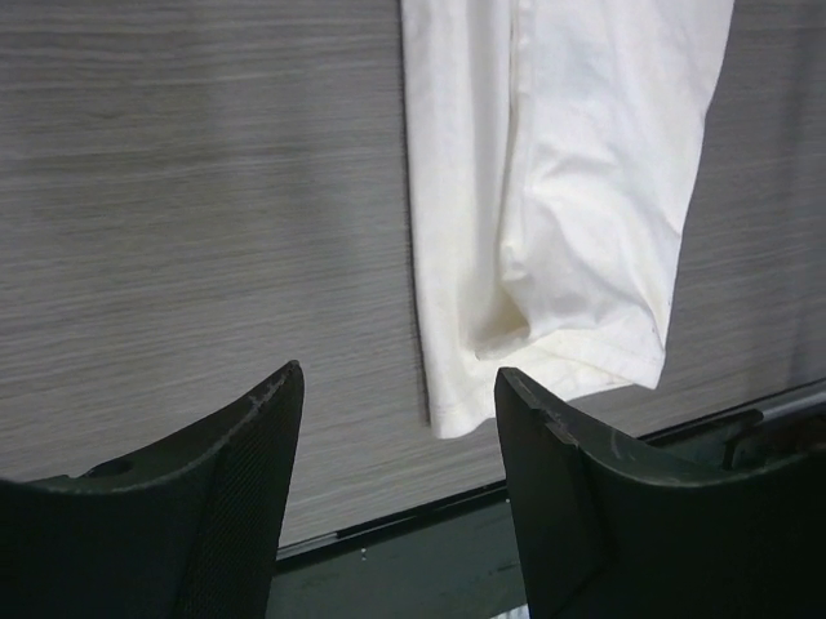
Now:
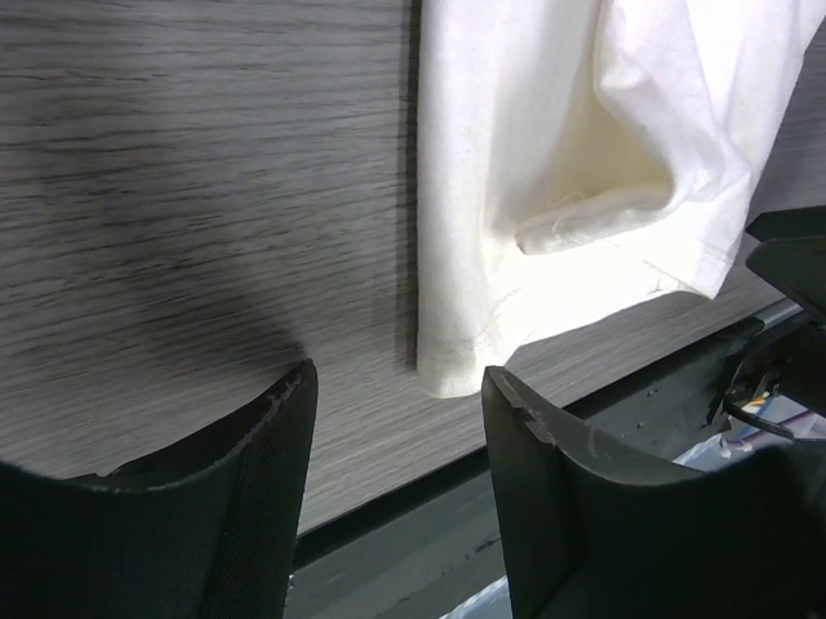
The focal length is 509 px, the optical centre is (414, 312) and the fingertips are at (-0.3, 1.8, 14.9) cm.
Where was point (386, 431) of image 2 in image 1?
[410, 463]
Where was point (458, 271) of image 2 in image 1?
[445, 368]
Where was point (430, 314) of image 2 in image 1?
[432, 391]
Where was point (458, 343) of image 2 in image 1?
[447, 407]
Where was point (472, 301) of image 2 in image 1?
[451, 384]
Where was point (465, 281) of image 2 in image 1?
[447, 373]
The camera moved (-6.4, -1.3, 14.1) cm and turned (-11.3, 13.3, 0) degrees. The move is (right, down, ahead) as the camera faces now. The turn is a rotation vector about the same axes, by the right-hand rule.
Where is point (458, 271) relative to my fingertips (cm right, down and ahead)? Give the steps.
Match in image 1: (445, 368)
Lens distortion: small
Corrected for the turn = (445, 368) rotated by (11.3, -13.3, 0) degrees = (326, 267)
Parallax in x = 326 − 458 = -132 px
Pixels from centre = 326 − 414 = -88 px
Depth = (focal length × move right − pixels from centre × move ahead) / parallax = (509 × (-6.4) − (-88) × 14.1) / (-132) = (-3257.6 − (-1240.8)) / (-132) = -2016.8 / (-132) = 15.3 cm
Right of the camera = (x − centre x) × depth / focal length = (458 − 414) × 15.3 / 509 = 1.3 cm
Down from the camera = (y − centre y) × depth / focal length = (271 − 312) × 15.3 / 509 = -1.2 cm
Offset = (right, down, depth) − fingertips = (1.3, -1.2, 15.3) − (-0.3, 1.8, 14.9) = (1.6, -3.0, 0.4) cm
Is that point where the fingertips would close? no
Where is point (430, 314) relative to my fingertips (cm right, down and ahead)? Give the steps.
Match in image 1: (432, 391)
Lens distortion: small
Corrected for the turn = (432, 391) rotated by (11.3, -13.3, 0) degrees = (313, 290)
Parallax in x = 313 − 430 = -117 px
Pixels from centre = 313 − 414 = -101 px
Depth = (focal length × move right − pixels from centre × move ahead) / parallax = (509 × (-6.4) − (-101) × 14.1) / (-117) = (-3257.6 − (-1424.1)) / (-117) = -1833.5 / (-117) = 15.7 cm
Right of the camera = (x − centre x) × depth / focal length = (430 − 414) × 15.7 / 509 = 0.5 cm
Down from the camera = (y − centre y) × depth / focal length = (314 − 312) × 15.7 / 509 = 0.1 cm
Offset = (right, down, depth) − fingertips = (0.5, 0.1, 15.7) − (-0.3, 1.8, 14.9) = (0.8, -1.7, 0.8) cm
Is that point where the fingertips would close? no
